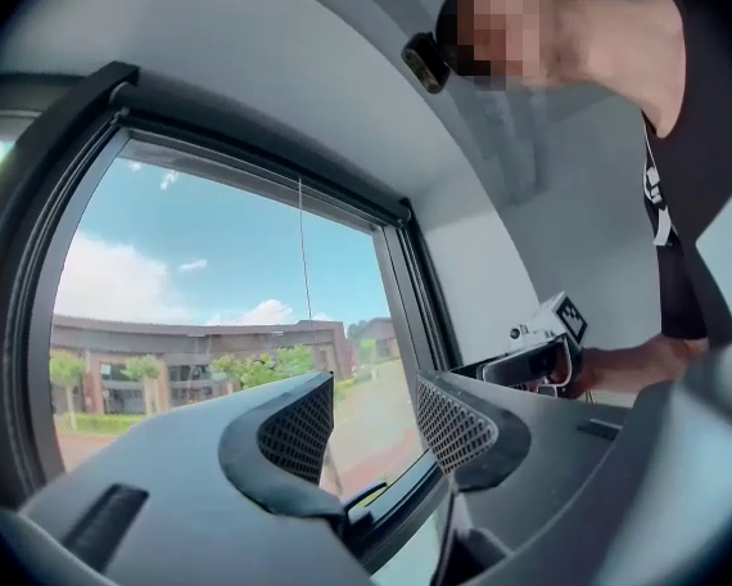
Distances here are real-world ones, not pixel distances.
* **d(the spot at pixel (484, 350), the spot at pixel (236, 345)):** 0.566m
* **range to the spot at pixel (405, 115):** 0.331m
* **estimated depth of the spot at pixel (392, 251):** 0.588m
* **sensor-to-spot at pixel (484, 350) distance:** 0.474m
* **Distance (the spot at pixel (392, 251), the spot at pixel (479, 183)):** 0.342m
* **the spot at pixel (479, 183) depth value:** 0.474m
